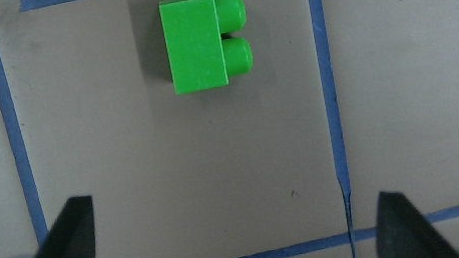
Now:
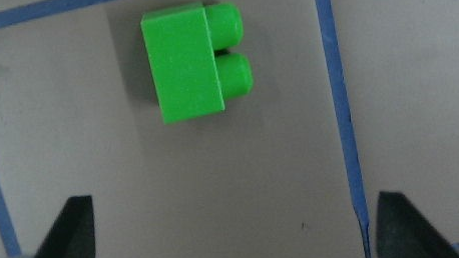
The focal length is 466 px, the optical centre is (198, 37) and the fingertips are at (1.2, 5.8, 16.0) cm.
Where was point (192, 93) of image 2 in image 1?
[201, 69]
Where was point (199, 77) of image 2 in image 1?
[207, 55]
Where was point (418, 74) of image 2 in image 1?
[395, 62]
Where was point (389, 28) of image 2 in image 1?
[371, 22]
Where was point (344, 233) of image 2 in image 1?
[329, 201]
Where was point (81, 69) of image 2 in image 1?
[103, 47]
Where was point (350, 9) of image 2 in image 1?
[337, 4]
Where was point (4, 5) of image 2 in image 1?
out of view
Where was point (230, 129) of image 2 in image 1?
[231, 103]
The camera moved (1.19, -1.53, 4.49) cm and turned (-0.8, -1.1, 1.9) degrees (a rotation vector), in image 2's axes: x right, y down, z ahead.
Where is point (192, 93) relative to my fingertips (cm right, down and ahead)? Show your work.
Match in image 1: (201, 69)
Lens distortion: small
With the camera's turn undone = (201, 69) rotated by (0.8, 1.1, -1.9) degrees = (211, 62)
Parallax in y = 62 - 93 = -31 px
Pixels from centre = 62 - 37 = 25 px
Depth = (focal length * move down - pixels from centre * move ahead) / parallax = (466 * (-1.53) - 25 * 4.49) / (-31) = (-712.98 - 112.25) / (-31) = -825.23 / (-31) = 26.6 cm
Right of the camera = (x - centre x) * depth / focal length = (192 - 198) * 26.6 / 466 = -0.3 cm
Down from the camera = (y - centre y) * depth / focal length = (93 - 37) * 26.6 / 466 = 3.2 cm
From the fingertips = (right, down, depth) - fingertips = (-0.3, 3.2, 26.6) - (1.2, 5.8, 16.0) = (-1.5, -2.6, 10.6) cm
Between the fingers? no
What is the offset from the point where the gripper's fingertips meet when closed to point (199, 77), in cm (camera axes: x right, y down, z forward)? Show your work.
Match in image 1: (207, 55)
Lens distortion: small
With the camera's turn undone = (207, 55) rotated by (0.8, 1.1, -1.9) degrees = (216, 48)
Parallax in y = 48 - 77 = -29 px
Pixels from centre = 48 - 37 = 11 px
Depth = (focal length * move down - pixels from centre * move ahead) / parallax = (466 * (-1.53) - 11 * 4.49) / (-29) = (-712.98 - 49.39) / (-29) = -762.37 / (-29) = 26.3 cm
Right of the camera = (x - centre x) * depth / focal length = (199 - 198) * 26.3 / 466 = 0.1 cm
Down from the camera = (y - centre y) * depth / focal length = (77 - 37) * 26.3 / 466 = 2.3 cm
From the fingertips = (right, down, depth) - fingertips = (0.1, 2.3, 26.3) - (1.2, 5.8, 16.0) = (-1.1, -3.5, 10.3) cm
Between the fingers? no
